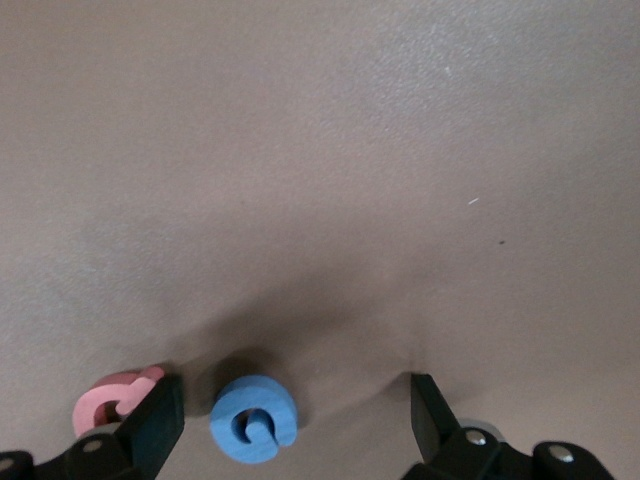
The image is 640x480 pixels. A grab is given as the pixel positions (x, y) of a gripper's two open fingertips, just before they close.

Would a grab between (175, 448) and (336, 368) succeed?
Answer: Yes

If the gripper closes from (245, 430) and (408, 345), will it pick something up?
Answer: No

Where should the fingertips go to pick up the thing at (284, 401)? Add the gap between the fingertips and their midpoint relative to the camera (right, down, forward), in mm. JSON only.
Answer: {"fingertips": [[187, 393], [325, 430]], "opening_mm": 54, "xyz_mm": [-25, 65, 147]}

